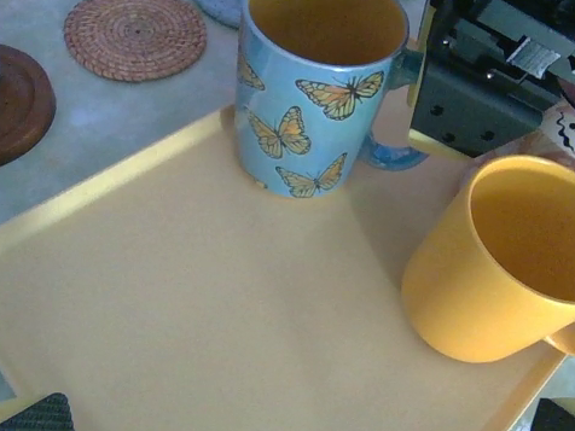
<question>Would you say the bare woven coaster located at 134,34 sits under 11 inches away from the camera?
A. No
B. Yes</question>
<answer>A. No</answer>
<question>Based on this photo, what's the distance between the surface at 215,228 and the surface at 435,40?
A. 16.9 inches
B. 10.5 inches
C. 27.0 inches
D. 6.6 inches</question>
<answer>D. 6.6 inches</answer>
<question>At what distance from the camera does the tray located at 210,353 appear?
A. 10.2 inches
B. 20.1 inches
C. 28.3 inches
D. 14.3 inches</question>
<answer>A. 10.2 inches</answer>
<question>At what distance from the camera does the surface at 435,40 appear?
A. 15.8 inches
B. 7.9 inches</question>
<answer>B. 7.9 inches</answer>
<question>Which is at less depth: the surface at 175,118 or the butterfly cup located at 312,87?
A. the butterfly cup located at 312,87
B. the surface at 175,118</question>
<answer>A. the butterfly cup located at 312,87</answer>
<question>How far is the bare woven coaster located at 134,34 located from the tray located at 210,353?
A. 22.5 inches
B. 49.3 inches
C. 10.3 inches</question>
<answer>C. 10.3 inches</answer>
